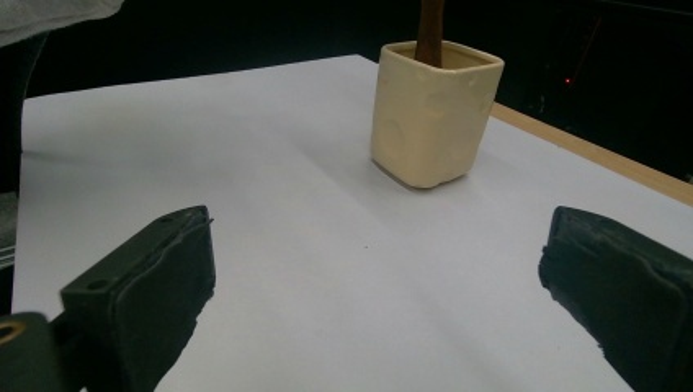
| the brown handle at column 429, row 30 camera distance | 28.9 cm |
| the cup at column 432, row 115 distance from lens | 27.4 cm |
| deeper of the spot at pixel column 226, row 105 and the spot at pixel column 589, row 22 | the spot at pixel column 589, row 22 |
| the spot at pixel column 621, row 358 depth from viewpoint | 6.9 cm |
